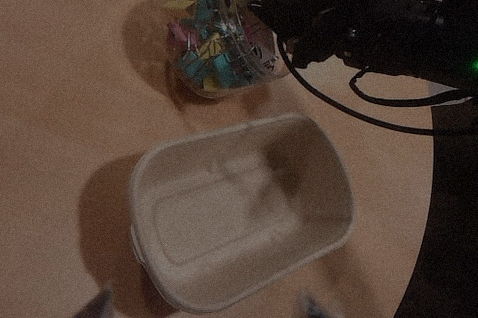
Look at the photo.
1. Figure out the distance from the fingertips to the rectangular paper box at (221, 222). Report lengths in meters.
0.255
